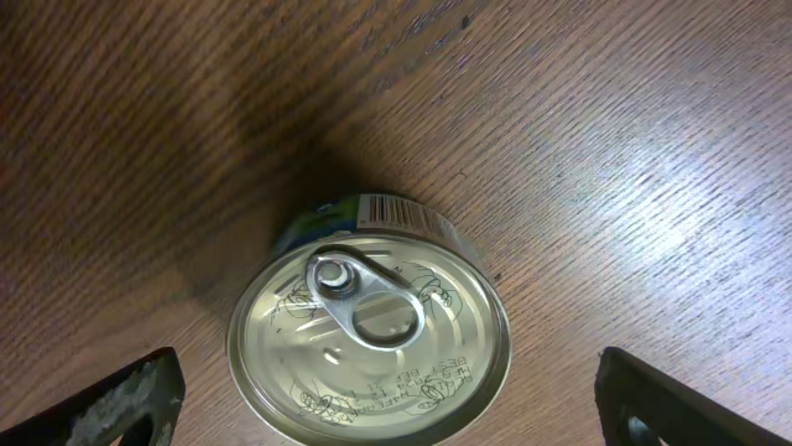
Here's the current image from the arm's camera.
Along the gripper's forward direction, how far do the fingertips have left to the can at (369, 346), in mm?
Approx. 12 mm.

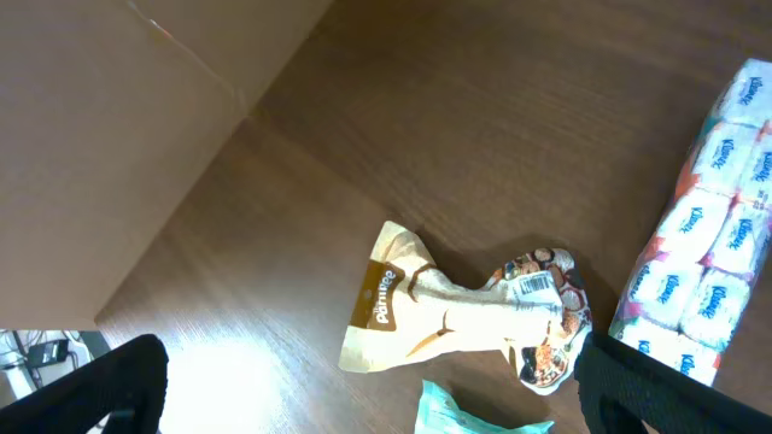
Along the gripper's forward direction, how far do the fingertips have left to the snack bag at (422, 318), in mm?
Approx. 212 mm.

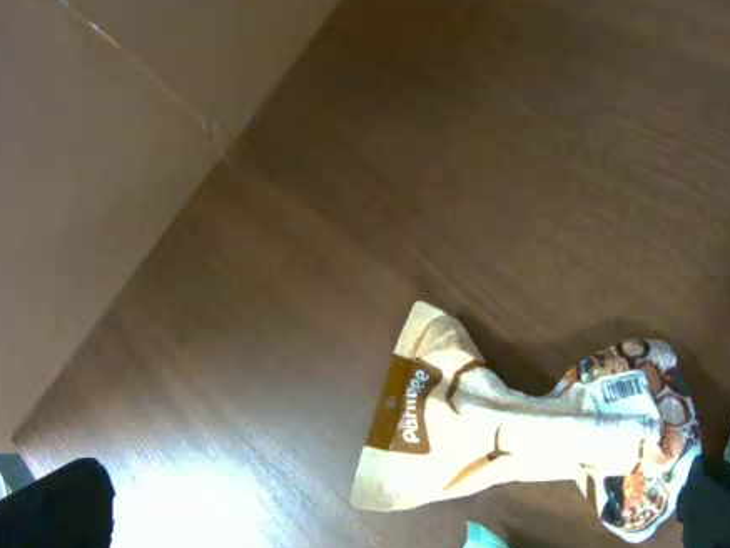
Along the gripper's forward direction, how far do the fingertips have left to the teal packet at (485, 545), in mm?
Approx. 171 mm.

